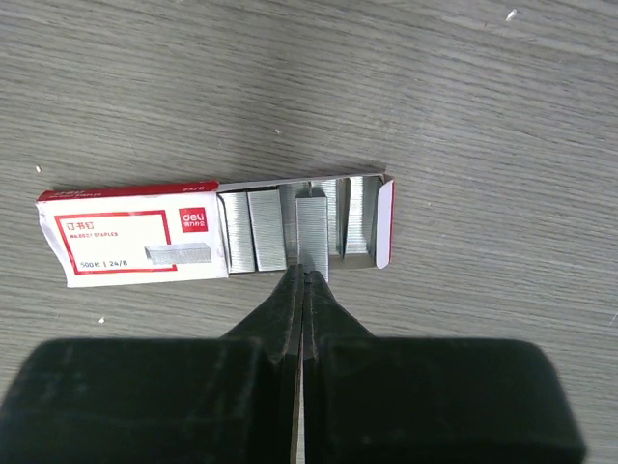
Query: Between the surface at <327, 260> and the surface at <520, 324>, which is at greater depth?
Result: surface at <520, 324>
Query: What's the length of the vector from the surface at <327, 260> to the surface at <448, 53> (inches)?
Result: 3.5
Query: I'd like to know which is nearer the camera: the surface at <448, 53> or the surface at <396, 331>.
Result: surface at <448, 53>
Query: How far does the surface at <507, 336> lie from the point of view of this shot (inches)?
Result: 7.7
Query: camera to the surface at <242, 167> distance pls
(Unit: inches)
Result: 5.9
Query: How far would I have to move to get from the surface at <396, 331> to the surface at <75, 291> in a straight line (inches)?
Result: 6.0
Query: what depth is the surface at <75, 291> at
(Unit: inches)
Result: 6.7
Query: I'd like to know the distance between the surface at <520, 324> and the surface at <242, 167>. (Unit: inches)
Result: 6.2
